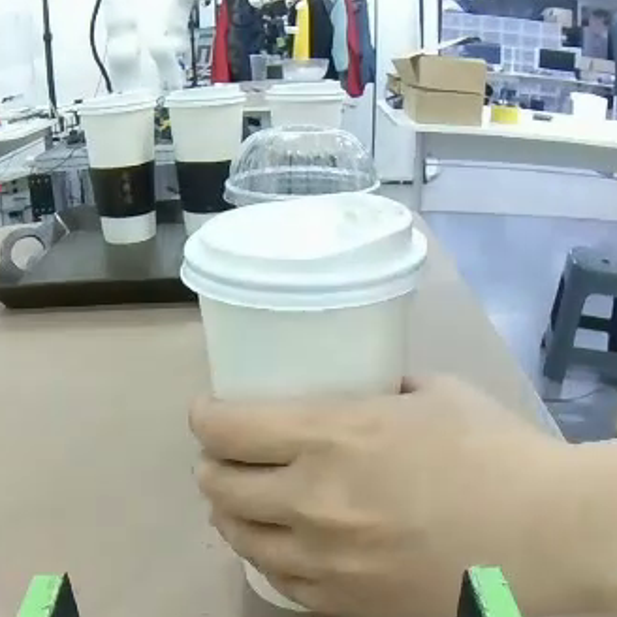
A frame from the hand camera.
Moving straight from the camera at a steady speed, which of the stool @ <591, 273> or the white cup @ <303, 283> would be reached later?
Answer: the stool
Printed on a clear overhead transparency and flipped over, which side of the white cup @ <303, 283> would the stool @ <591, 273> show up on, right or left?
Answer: left
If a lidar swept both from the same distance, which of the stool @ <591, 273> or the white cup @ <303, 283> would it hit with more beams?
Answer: the stool
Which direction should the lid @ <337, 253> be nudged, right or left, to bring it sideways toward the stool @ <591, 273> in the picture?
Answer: right
